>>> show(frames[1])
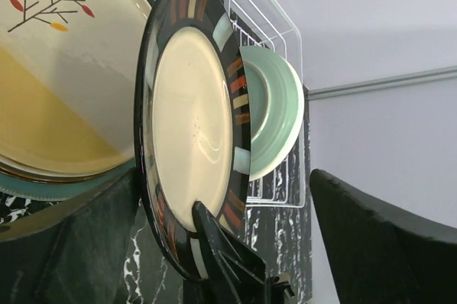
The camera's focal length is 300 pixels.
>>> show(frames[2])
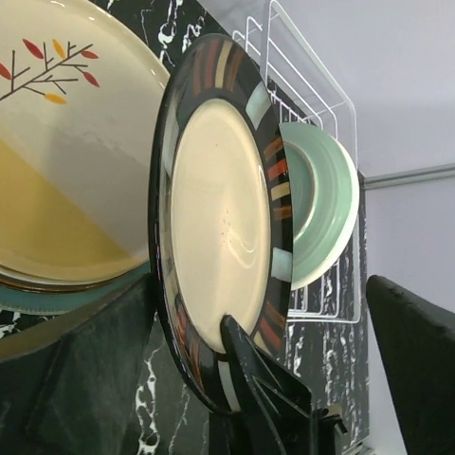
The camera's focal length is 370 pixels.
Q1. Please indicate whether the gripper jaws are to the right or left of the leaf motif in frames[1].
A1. right

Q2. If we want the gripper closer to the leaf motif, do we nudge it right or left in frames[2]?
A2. left

